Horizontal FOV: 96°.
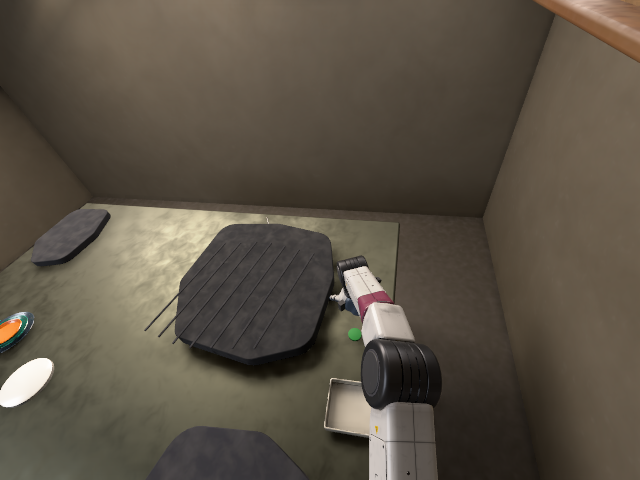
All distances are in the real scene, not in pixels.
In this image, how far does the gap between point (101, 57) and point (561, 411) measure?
337.3cm

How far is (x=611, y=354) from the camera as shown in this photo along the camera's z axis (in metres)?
0.88

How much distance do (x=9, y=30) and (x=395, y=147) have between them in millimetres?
2974

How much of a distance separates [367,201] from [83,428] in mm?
2157

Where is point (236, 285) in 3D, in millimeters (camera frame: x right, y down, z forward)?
(-324, 177, 1118)

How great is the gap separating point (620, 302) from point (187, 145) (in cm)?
281.2

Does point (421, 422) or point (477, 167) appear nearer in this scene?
point (421, 422)

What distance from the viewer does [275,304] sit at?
3.390ft

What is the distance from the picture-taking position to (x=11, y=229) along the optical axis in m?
2.67

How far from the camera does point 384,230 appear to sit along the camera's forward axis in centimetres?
129.9

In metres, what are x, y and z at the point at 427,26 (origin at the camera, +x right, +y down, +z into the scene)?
(0.579, -1.149, 1.550)

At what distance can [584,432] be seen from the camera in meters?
0.97

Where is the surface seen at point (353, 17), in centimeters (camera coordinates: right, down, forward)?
(18.6, -123.4, 159.7)

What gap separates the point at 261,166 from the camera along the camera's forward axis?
247.5cm

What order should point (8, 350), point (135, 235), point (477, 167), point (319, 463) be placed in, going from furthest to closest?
point (477, 167) > point (135, 235) > point (8, 350) > point (319, 463)

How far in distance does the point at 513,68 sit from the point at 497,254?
1.10 metres

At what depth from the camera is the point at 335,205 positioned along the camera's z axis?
259.2 cm

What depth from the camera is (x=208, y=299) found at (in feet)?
3.54

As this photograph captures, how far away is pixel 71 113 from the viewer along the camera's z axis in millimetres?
2550

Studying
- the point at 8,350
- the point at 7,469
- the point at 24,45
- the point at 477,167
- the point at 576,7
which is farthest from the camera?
the point at 24,45

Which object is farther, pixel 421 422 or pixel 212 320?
pixel 212 320

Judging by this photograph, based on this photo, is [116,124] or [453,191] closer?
[453,191]

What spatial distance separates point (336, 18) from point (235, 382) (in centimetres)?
187.2
